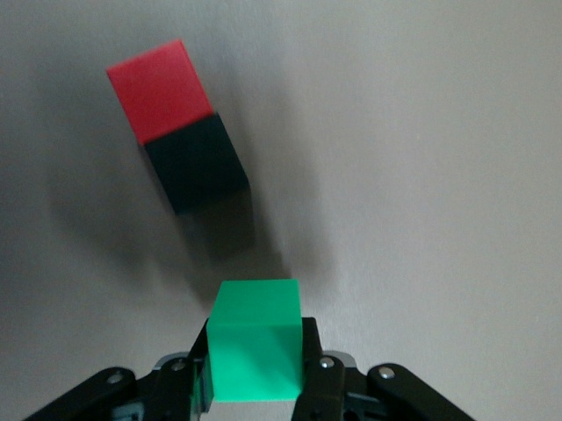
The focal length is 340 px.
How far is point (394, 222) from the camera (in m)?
0.188
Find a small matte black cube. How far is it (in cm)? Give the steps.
Location: (198, 164)
Edges: (180, 129), (213, 202)
Apparent span = sqrt((213 - 180)^2 + (202 - 129)^2) = 80 px
Physical span ≈ 3.4 cm
Depth = focal length * physical span / apparent span = 340 * 3.4 / 80 = 14.4 cm
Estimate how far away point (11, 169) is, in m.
0.173
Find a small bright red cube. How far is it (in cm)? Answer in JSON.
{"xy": [161, 90], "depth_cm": 13.6}
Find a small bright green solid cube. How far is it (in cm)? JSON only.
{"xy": [255, 337], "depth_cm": 12.4}
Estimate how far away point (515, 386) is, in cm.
19.7
